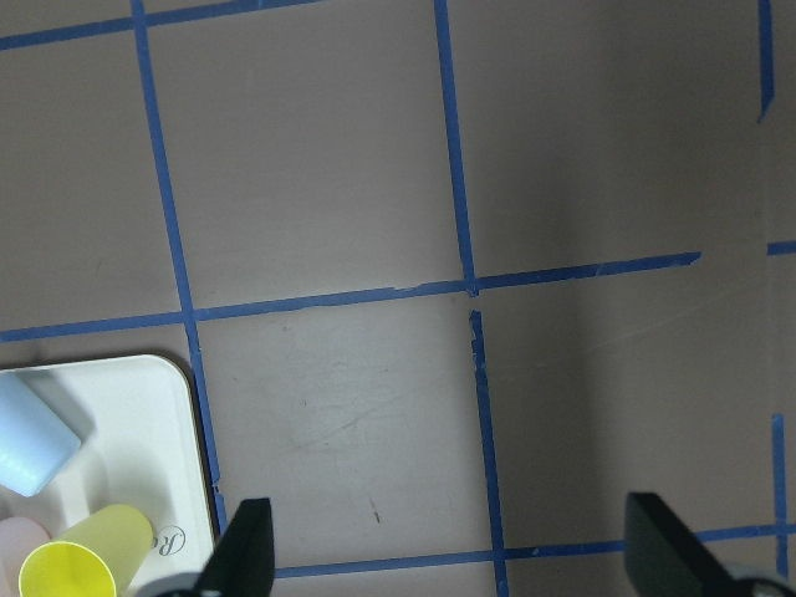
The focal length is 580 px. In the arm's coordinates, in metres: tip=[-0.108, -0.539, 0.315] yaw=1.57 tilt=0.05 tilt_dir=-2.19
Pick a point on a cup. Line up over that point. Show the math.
Cup: at (95, 559)
Spot straight below the gripper: (435, 336)
Gap right in the picture ~ -0.286 m
Gap up in the picture ~ -0.179 m
Picture right, in the arm's axes = (cos(yaw), sin(yaw)) = (cos(1.57), sin(1.57)) = (0.001, 1.000)
Picture up, in the arm's axes = (-sin(yaw), cos(yaw)) = (-1.000, 0.001)
Move = gap right * picture right + gap up * picture up = -0.286 * (0.001, 1.000) + (-0.179) * (-1.000, 0.001) = (0.179, -0.286) m
Target = tip + move = (-0.108, -0.539) + (0.179, -0.286) = (0.071, -0.825) m
Length of the move = sqrt(0.179**2 + (-0.286)**2) = 0.337 m
Lined up before the move (within 0.02 m)? 0.337 >= 0.02, so no
